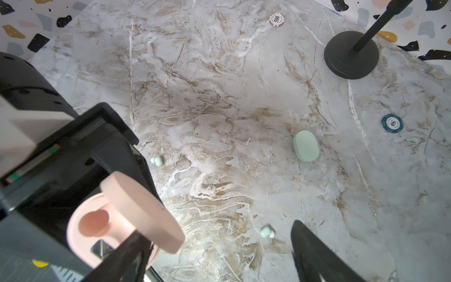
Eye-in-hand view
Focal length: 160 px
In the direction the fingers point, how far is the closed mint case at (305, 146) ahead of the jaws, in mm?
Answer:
215
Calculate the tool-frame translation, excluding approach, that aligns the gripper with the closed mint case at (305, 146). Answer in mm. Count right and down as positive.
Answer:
(171, 66)
